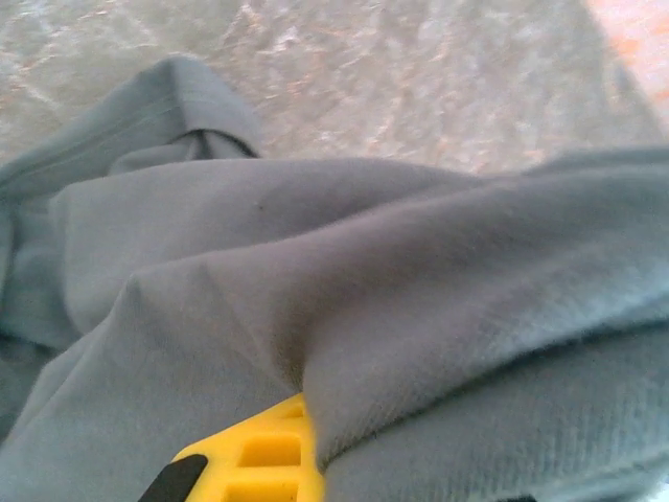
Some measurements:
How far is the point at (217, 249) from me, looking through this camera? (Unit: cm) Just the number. 11.1
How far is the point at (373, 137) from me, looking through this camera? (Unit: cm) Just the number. 29.4
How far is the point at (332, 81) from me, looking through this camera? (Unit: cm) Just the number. 28.7
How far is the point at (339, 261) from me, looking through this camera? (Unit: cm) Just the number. 7.8
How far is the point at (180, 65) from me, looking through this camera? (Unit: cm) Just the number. 21.7
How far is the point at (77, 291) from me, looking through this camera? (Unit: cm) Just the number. 15.6
